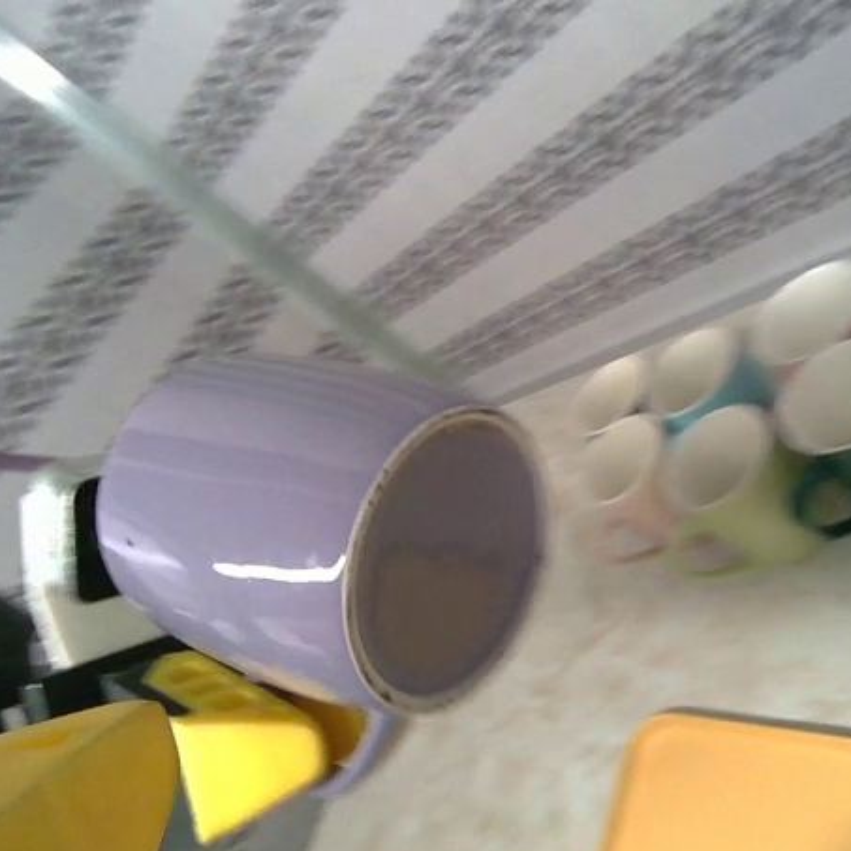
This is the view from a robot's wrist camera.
(1) Sweeping a sheet leftward across the whole view, which ends up covered last: the glossy purple ceramic mug @ (331, 525) or the blue mug @ (703, 361)?
Solution: the glossy purple ceramic mug
(2) If the camera moved only as far as the glossy purple ceramic mug @ (331, 525) is away, would it still fall short of the blue mug @ (703, 361)?
Solution: yes
(3) Does the blue mug @ (703, 361) sit sideways between the glossy purple ceramic mug @ (331, 525) and the image's right edge?
Solution: yes
